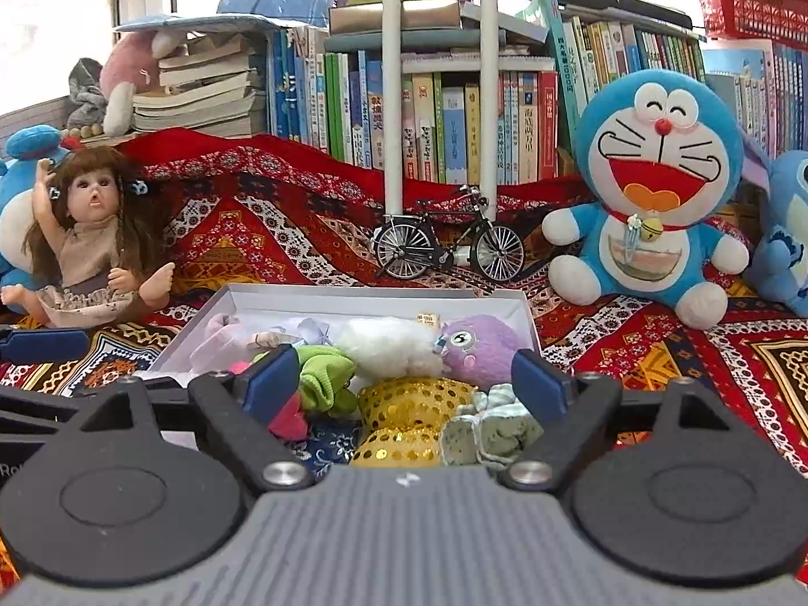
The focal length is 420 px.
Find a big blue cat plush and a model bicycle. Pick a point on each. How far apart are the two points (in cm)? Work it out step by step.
Big blue cat plush: pixel (658, 145), depth ≈ 31.1 cm
Model bicycle: pixel (406, 245), depth ≈ 47.3 cm
Offset across the image ≈ 23.3 cm
Depth offset = 47.3 − 31.1 = 16.2 cm
Straight-line distance = √(offset across the image² + depth offset²) = √(23.3² + 16.2²) = 28.4 cm
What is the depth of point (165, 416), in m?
0.077
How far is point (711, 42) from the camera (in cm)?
44.2
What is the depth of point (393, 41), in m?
0.426
